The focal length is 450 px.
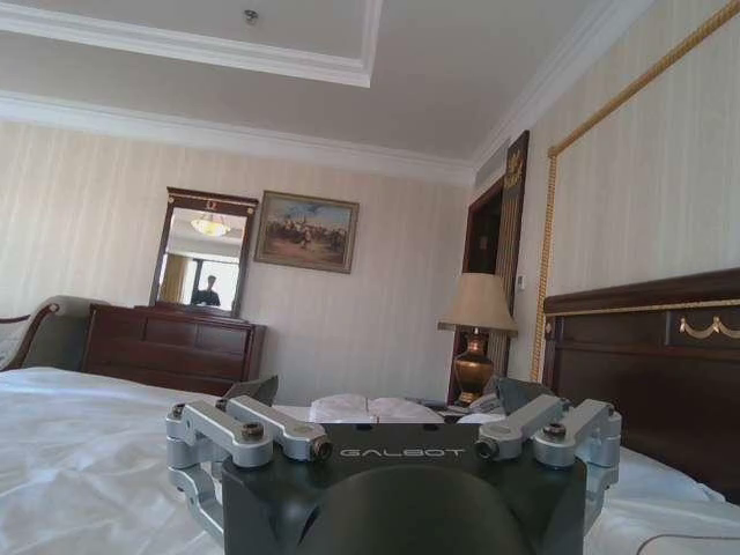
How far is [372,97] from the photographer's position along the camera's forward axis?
9.993 ft

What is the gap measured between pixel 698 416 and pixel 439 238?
2763 millimetres

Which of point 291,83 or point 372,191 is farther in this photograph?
point 372,191

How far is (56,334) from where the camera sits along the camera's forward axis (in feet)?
9.81

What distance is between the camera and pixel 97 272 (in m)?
3.60

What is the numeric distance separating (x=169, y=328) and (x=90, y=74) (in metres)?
1.89

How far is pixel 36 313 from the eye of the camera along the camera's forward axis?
9.334 feet

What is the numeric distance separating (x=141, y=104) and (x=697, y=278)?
3.81 meters

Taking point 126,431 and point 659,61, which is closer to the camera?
point 126,431

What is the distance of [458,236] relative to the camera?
380.7 centimetres

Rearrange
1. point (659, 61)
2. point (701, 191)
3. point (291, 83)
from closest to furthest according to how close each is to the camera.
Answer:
point (701, 191), point (659, 61), point (291, 83)

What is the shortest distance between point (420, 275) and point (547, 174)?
1.58 meters

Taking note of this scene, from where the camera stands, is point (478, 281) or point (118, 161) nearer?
point (478, 281)

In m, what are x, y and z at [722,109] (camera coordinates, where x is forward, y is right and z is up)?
(1.239, 0.987, 0.475)

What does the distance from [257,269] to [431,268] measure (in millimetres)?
1434

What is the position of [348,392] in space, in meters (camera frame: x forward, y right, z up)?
(3.618, -0.129, -0.893)

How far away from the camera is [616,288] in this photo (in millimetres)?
1505

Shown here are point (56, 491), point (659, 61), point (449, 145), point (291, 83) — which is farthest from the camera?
point (449, 145)

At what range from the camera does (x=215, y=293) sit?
3616 millimetres

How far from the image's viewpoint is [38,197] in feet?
11.91

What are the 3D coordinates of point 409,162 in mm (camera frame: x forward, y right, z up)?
(3849, 384, 1008)

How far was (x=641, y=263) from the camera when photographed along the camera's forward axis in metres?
1.49

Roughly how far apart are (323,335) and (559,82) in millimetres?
2397
